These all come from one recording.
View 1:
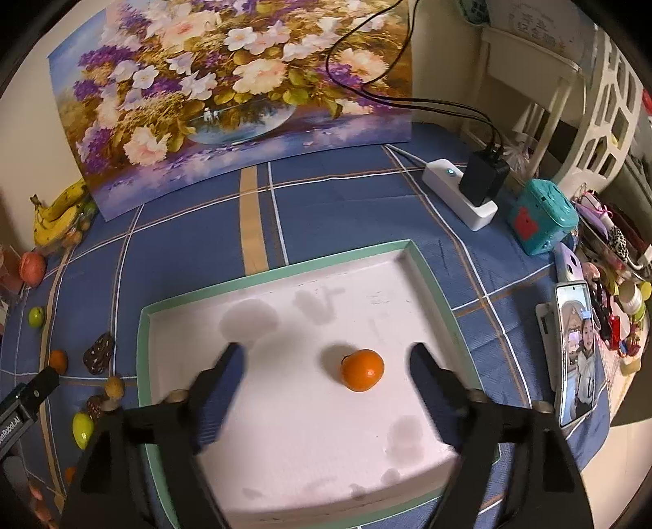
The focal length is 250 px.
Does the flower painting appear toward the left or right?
Left.
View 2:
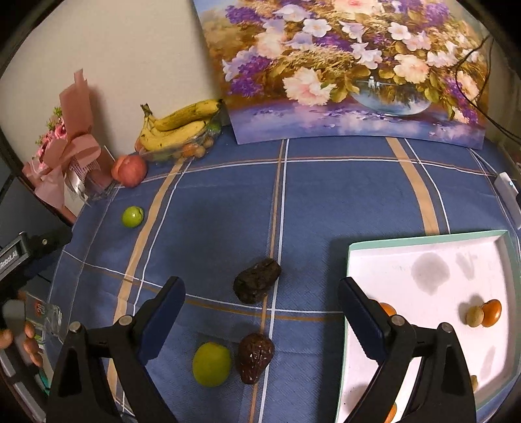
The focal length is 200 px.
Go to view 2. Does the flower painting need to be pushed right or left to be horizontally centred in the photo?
Left.
